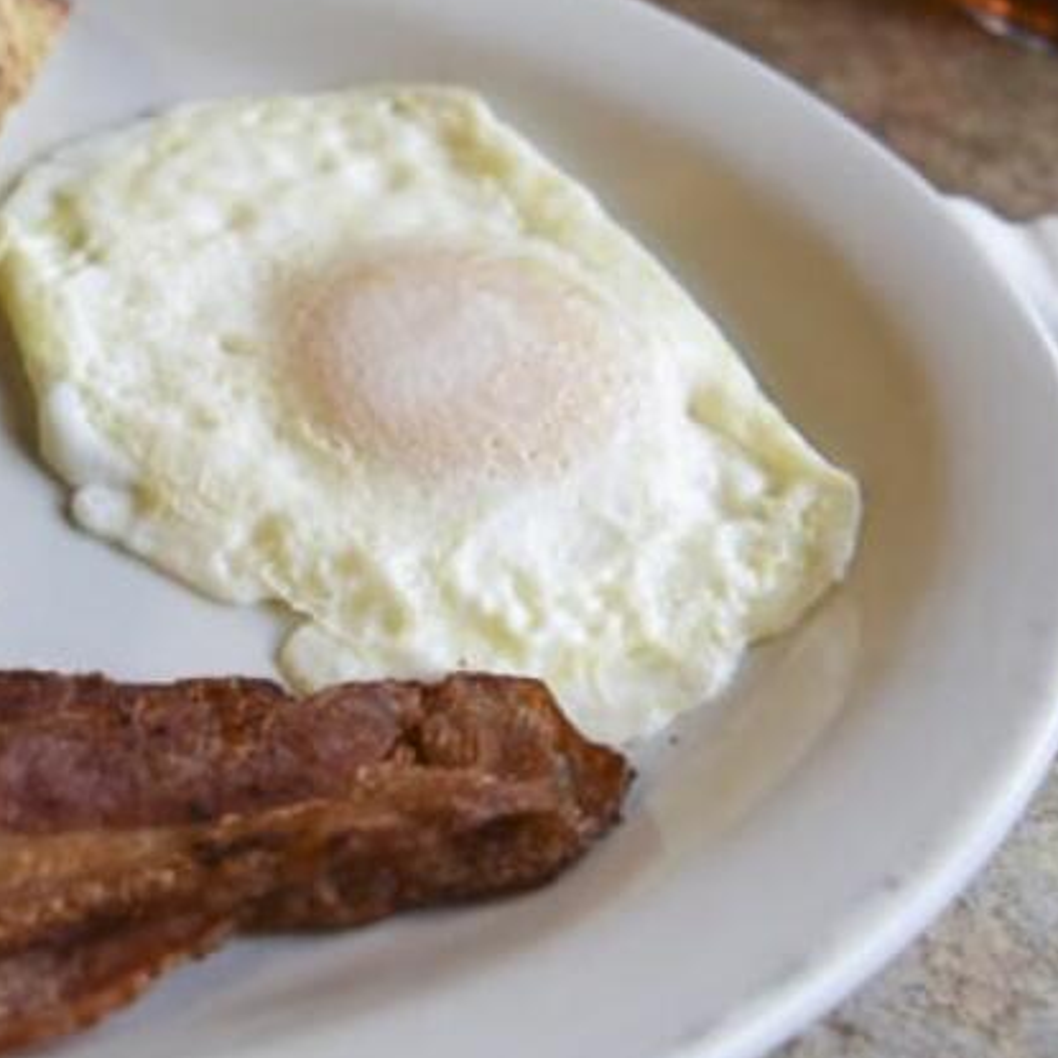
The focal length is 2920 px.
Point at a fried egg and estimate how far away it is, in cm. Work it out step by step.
Position in the image: (411, 398)
Endpoints: (6, 197), (817, 597)
Apparent size = sqrt((817 - 6)^2 + (597 - 197)^2) = 904 px
True size: about 13.7 cm
Distance from the camera = focal length * true size / apparent size = 2920 * 13.7 / 904 = 44.3 cm
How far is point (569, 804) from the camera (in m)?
0.376
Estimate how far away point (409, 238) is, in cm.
47.2
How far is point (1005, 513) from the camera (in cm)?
40.5
